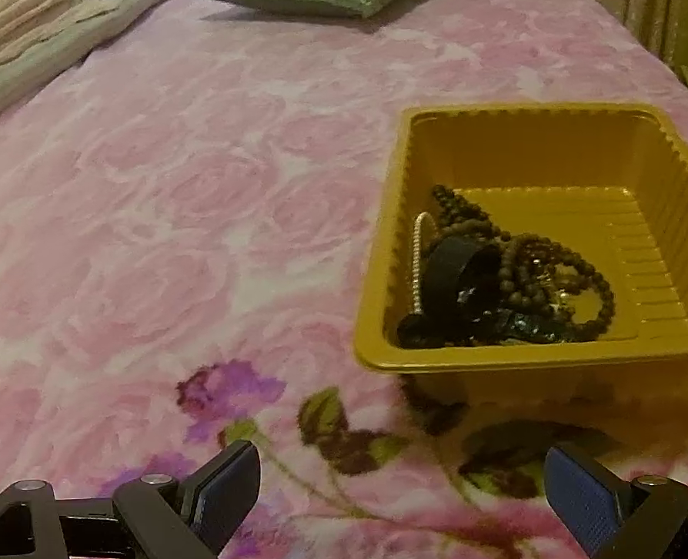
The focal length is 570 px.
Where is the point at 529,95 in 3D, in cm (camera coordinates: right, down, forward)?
(19.6, -20.1, 57.7)

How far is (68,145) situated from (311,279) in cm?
43.0

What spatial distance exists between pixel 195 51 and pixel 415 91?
0.450m

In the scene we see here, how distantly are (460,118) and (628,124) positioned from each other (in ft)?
0.427

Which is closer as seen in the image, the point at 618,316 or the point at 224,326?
the point at 618,316

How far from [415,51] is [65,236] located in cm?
52.7

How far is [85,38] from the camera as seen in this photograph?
3.090ft

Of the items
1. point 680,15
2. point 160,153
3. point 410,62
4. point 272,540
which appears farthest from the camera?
point 680,15

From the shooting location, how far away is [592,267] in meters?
0.326

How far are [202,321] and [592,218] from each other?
0.278 metres

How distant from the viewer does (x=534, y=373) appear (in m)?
0.250

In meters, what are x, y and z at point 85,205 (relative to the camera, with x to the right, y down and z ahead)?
(-0.239, -0.070, 0.491)

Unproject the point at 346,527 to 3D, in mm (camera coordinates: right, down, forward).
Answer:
(0, 106, 232)

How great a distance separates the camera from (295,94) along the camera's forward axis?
0.655 metres

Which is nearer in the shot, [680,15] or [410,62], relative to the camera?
[410,62]

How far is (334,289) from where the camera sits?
36.1 centimetres

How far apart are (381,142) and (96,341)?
308mm

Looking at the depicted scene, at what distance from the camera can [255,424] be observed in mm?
282

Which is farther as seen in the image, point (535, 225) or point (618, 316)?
point (535, 225)

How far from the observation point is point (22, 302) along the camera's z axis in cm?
38.5

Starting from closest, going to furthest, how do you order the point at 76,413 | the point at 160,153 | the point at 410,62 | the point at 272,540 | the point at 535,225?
the point at 272,540
the point at 76,413
the point at 535,225
the point at 160,153
the point at 410,62

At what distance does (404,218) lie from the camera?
327mm

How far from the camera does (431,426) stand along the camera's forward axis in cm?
27.0
